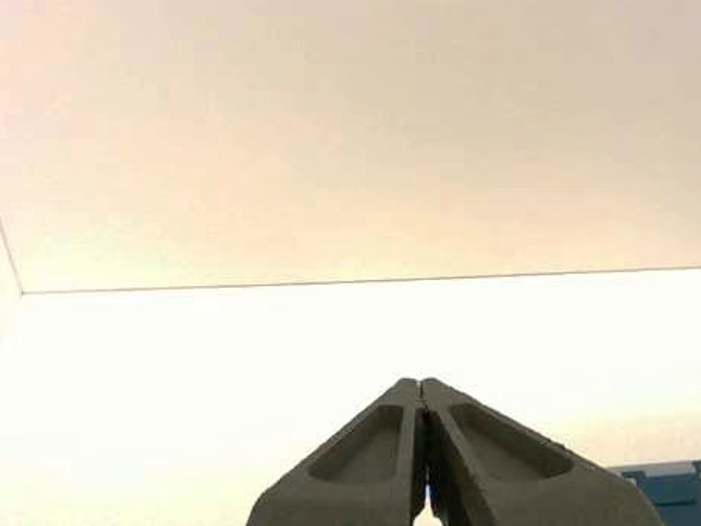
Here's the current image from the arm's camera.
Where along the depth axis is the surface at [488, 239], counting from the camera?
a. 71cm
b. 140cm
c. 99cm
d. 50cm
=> a
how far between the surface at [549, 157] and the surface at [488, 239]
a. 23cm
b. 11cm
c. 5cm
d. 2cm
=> b
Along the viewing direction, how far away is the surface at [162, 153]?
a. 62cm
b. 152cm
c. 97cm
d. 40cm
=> a
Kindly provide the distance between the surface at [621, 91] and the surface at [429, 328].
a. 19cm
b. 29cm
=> b
